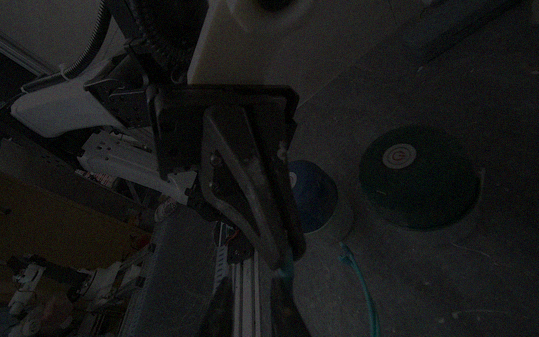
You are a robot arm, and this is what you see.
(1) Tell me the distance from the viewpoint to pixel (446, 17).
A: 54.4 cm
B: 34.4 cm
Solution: B
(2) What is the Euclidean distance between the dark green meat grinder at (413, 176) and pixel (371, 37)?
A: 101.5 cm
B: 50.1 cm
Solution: B
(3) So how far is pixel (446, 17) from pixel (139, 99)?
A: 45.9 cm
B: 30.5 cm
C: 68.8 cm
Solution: A
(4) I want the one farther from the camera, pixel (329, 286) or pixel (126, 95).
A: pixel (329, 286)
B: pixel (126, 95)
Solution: A
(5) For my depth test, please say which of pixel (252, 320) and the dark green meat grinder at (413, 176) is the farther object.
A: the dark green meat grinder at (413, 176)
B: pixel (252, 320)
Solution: B
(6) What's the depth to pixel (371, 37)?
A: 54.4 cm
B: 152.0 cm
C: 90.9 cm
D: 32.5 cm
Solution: A
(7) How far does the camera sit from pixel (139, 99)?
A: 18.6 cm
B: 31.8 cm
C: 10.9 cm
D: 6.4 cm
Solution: A
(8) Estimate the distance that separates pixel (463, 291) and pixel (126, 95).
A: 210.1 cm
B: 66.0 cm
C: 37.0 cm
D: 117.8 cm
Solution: C
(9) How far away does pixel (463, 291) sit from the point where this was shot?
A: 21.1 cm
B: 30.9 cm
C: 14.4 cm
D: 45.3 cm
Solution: A
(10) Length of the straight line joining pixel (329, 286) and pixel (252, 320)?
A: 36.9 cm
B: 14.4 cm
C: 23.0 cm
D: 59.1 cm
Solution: B
